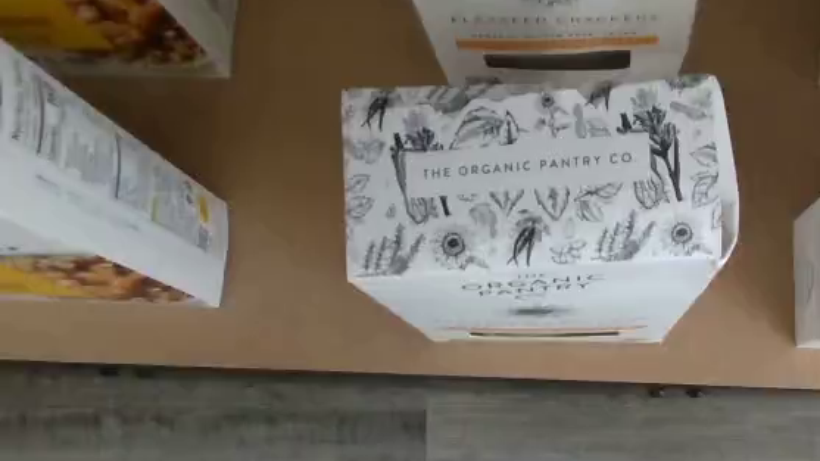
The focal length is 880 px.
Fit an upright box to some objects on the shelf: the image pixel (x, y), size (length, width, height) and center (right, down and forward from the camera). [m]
1. white cracker box: [601, 212]; [0.122, 0.065, 0.191]; [0.056, 0.008, 0.365] m

